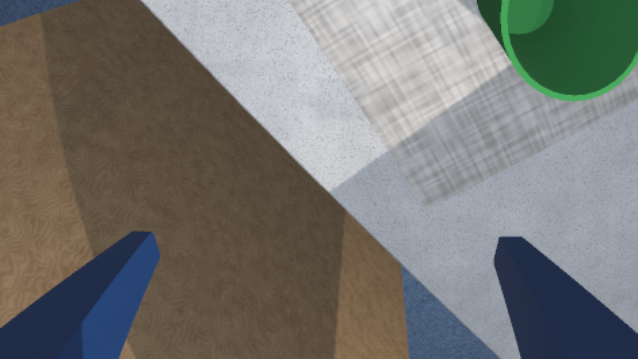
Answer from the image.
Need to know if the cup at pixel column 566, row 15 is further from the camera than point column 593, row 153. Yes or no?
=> No.
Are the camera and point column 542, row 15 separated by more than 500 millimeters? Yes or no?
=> No.
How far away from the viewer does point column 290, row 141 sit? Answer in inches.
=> Maybe 11.4 inches.
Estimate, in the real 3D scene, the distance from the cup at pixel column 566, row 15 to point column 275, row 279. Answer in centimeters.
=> About 63.4 centimeters.
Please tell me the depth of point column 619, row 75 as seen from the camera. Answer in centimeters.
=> 15.6 centimeters or so.
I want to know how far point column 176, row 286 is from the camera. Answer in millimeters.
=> Maybe 551 millimeters.
